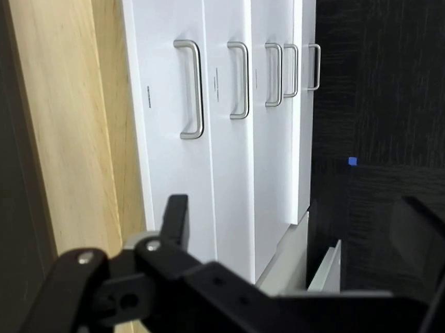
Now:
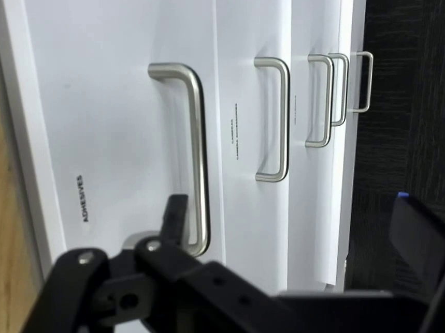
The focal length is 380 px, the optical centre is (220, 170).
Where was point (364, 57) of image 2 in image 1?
[316, 48]
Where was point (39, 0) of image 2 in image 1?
[137, 12]
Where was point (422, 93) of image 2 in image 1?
[363, 77]
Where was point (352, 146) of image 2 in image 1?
[308, 117]
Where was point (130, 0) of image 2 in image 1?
[166, 10]
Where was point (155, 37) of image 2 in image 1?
[176, 28]
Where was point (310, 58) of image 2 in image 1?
[266, 45]
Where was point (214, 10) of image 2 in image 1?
[203, 14]
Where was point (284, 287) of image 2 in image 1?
[252, 202]
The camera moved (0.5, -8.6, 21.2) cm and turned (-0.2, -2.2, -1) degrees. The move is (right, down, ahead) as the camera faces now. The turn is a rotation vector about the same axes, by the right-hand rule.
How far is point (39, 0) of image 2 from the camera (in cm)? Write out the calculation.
Match in image 1: (137, 12)
Lens distortion: small
Corrected for the turn = (137, 12) rotated by (0.2, 2.2, 1) degrees = (155, 10)
Shift in x = 155 - 39 = 116 px
Pixels from centre = 155 - 220 = -65 px
Depth = (focal length * move right - pixels from centre * move ahead) / shift = (380 * 0.5 - (-65) * 21.2) / 116 = (190 - (-1378)) / 116 = 1568 / 116 = 13.5 cm
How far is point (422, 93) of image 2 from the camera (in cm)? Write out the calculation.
Match in image 1: (363, 77)
Lens distortion: small
Corrected for the turn = (363, 77) rotated by (0.2, 2.2, 1) degrees = (382, 77)
Shift in x = 382 - 422 = -40 px
Pixels from centre = 382 - 220 = 162 px
Depth = (focal length * move right - pixels from centre * move ahead) / shift = (380 * 0.5 - 162 * 21.2) / (-40) = (190 - 3434.4) / (-40) = -3244.4 / (-40) = 81.1 cm
